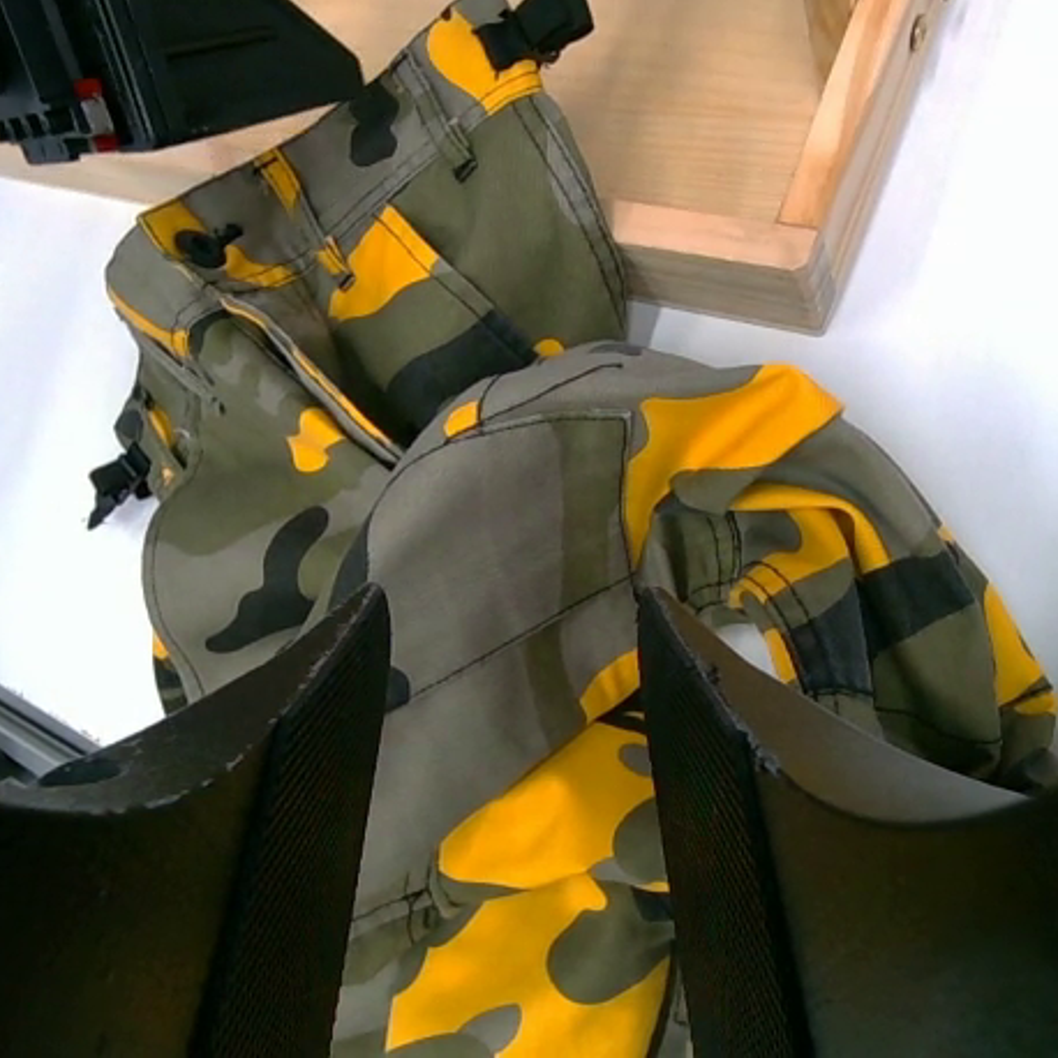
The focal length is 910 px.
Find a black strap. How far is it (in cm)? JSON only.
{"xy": [550, 19], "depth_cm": 30.5}
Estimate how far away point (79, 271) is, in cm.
52.9
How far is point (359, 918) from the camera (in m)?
0.279
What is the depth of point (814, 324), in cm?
32.8
